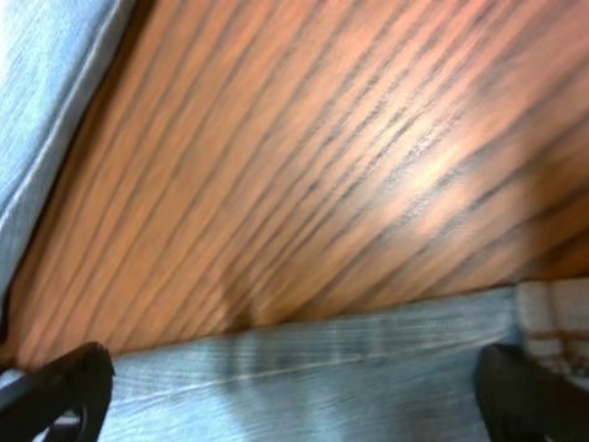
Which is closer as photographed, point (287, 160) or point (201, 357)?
point (287, 160)

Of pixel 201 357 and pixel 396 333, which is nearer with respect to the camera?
pixel 396 333

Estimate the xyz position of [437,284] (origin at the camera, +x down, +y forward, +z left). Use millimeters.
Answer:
(17, 107, -38)

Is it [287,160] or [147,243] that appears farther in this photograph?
[147,243]

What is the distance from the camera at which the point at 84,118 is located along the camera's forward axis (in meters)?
0.155

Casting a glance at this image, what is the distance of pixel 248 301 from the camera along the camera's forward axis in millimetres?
133

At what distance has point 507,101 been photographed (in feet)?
0.308

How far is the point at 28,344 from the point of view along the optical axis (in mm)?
193

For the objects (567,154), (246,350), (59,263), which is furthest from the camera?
(59,263)

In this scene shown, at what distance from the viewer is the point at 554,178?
9.2 centimetres

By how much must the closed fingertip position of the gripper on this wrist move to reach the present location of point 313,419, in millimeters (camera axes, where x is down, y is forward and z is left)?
(30, 33, -7)

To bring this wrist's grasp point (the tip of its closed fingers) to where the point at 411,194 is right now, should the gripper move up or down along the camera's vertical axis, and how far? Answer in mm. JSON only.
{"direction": "up", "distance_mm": 41}

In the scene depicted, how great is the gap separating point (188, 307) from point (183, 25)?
9.7 cm

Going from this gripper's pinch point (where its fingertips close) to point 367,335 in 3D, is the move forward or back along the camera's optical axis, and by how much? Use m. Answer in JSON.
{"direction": "forward", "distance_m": 0.022}

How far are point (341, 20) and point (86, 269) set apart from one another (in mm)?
138

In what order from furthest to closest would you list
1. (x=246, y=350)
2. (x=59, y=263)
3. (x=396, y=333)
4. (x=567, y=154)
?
(x=59, y=263) > (x=246, y=350) > (x=396, y=333) > (x=567, y=154)

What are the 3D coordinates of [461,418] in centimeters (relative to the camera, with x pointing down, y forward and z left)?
(5.4, 10.8, -4.6)

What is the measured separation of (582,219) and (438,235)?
0.032 meters

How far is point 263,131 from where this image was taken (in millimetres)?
123

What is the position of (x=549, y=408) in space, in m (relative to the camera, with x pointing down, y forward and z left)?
(0.033, 0.070, -0.045)

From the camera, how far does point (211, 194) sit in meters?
0.134

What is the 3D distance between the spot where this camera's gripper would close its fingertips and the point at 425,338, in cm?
3.9

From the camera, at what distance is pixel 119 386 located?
6.54 inches

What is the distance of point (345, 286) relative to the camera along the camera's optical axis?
118 mm

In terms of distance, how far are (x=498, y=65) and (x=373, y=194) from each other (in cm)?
4.3

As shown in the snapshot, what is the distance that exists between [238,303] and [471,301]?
73mm

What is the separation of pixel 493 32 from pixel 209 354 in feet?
0.430
